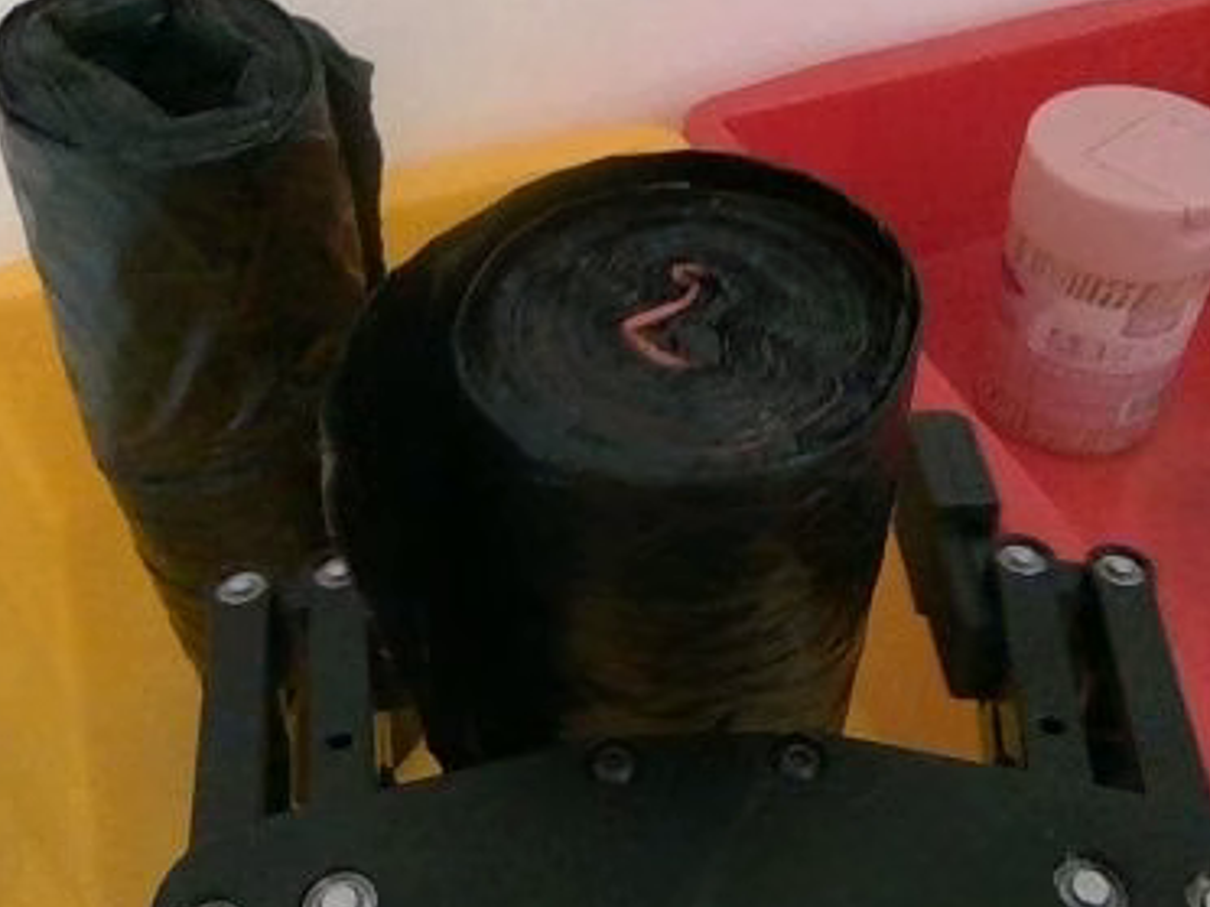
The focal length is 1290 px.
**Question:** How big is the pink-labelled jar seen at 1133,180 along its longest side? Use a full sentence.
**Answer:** The object referred to as the pink-labelled jar seen at 1133,180 is roughly 9.1cm long.

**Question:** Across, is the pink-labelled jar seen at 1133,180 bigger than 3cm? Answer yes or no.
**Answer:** Yes

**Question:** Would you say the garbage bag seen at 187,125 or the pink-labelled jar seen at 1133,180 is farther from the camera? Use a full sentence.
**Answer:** Checking the garbage bag seen at 187,125 against the pink-labelled jar seen at 1133,180, the farther from the camera turns out to be the pink-labelled jar.

